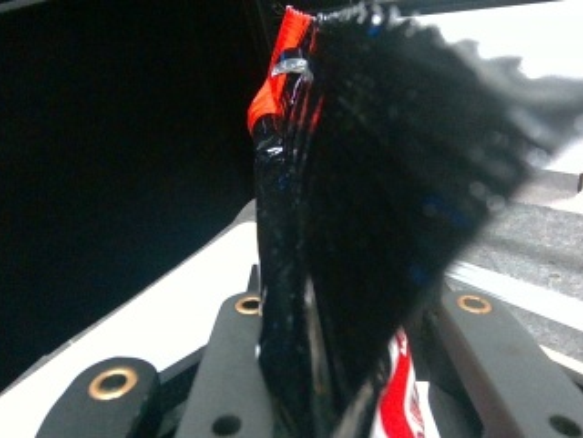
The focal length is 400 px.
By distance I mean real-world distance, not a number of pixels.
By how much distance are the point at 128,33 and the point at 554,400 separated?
125.9cm

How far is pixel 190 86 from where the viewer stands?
49.40 inches

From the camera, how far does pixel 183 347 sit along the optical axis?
0.43 m

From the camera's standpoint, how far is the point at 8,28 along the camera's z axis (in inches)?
35.92

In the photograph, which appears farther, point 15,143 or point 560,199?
point 560,199

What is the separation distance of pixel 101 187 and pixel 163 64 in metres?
0.40

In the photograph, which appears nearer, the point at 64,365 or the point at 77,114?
the point at 64,365

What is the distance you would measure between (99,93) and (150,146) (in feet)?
0.66

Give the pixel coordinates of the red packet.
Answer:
(356, 183)

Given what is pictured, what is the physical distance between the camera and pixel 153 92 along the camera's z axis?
1.18 metres

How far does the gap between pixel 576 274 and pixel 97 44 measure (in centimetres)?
145.7

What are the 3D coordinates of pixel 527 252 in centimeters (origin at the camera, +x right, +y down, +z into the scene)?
(73.8, 10.5, 121.1)

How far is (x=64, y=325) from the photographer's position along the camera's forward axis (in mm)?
1175

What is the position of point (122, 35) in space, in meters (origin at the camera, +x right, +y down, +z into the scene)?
(-0.456, -0.496, 1.080)

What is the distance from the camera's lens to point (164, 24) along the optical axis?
1149 millimetres

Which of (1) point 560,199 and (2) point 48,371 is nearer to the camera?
(2) point 48,371

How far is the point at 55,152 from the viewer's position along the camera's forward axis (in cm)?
104.3

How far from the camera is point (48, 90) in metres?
1.00
